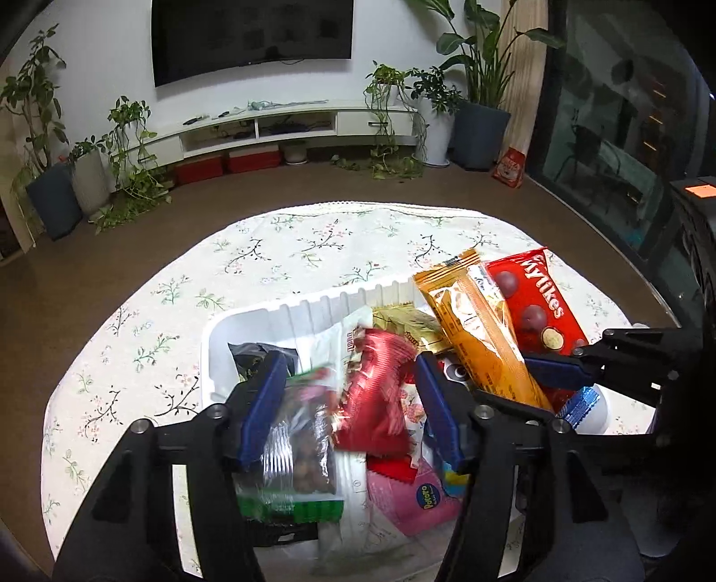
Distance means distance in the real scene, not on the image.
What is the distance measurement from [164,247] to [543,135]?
3039mm

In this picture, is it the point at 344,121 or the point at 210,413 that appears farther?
the point at 344,121

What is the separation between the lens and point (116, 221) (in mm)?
1273

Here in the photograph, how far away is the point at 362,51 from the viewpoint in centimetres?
133.6

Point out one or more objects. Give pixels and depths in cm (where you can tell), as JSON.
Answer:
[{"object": "pink packet", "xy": [421, 497], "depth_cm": 9.9}, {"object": "round table", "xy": [313, 237], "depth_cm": 27.4}, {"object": "clear nut bag", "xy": [300, 447]}, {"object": "red foil packet", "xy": [376, 394], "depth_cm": 12.0}, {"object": "white plastic bin", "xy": [313, 309], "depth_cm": 17.9}]

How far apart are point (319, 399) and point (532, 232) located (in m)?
1.648

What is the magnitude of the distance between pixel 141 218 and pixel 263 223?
5.235 ft

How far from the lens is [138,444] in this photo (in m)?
0.049

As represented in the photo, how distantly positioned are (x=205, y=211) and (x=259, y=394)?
149.7 centimetres

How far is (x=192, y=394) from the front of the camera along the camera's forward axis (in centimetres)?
15.6

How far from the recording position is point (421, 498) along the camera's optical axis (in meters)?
0.099

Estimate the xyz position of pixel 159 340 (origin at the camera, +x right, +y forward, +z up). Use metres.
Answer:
(-0.153, 0.184, -0.042)

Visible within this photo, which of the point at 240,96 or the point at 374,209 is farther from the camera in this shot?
the point at 240,96

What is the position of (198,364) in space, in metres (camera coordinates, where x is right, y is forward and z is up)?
(-0.108, 0.173, -0.054)

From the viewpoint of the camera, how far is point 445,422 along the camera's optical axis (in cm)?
7.1

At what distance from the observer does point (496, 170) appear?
1.847 metres

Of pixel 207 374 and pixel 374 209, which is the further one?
pixel 374 209

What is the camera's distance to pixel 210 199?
4.625 feet
